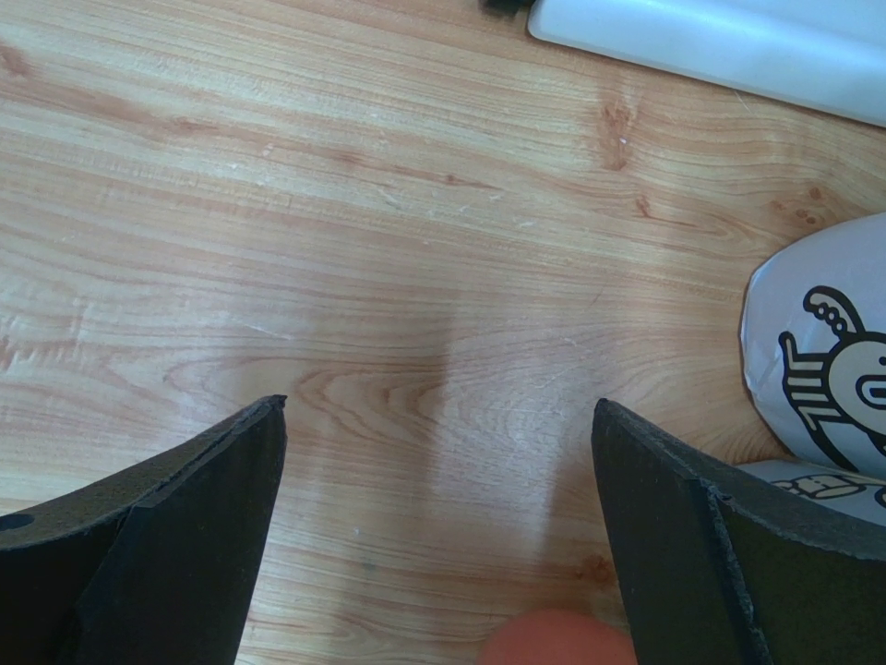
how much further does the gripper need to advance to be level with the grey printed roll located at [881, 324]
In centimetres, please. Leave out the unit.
3.6
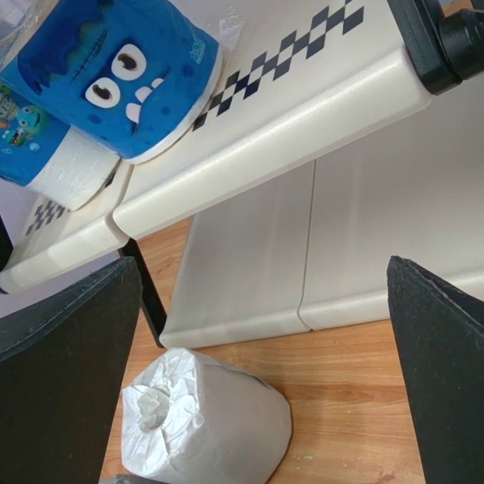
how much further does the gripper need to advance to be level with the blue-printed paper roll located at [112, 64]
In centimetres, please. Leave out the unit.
16.2
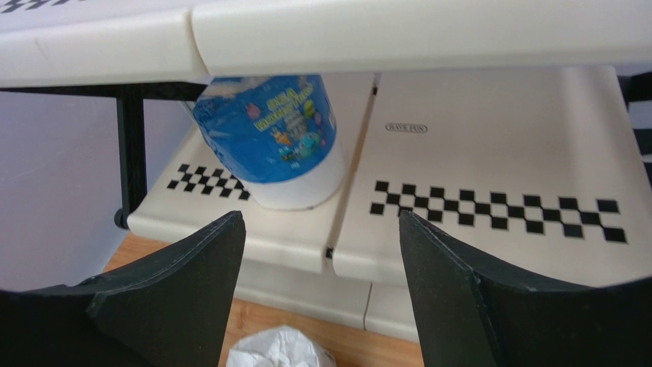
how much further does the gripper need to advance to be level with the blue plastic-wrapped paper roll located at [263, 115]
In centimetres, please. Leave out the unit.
9.4
